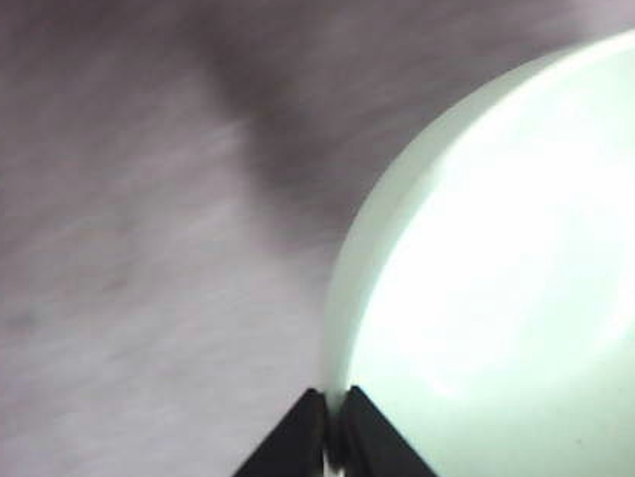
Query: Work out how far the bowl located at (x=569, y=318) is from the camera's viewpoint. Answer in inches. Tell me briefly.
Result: Somewhere near 7.7 in.
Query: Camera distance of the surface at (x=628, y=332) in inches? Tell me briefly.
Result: Around 7.6 in.
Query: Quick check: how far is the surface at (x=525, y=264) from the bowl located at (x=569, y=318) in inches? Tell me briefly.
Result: approx 0.9 in
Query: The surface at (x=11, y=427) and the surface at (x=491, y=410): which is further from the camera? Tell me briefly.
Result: The surface at (x=11, y=427) is the farther one.
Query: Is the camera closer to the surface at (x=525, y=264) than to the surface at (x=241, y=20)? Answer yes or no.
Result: yes
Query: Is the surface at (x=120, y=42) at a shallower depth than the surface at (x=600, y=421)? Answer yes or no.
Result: no
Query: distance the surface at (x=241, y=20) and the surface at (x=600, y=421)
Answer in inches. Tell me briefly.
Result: It comes to 6.4 in.
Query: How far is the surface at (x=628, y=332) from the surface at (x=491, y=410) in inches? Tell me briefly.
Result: Somewhere around 1.8 in.
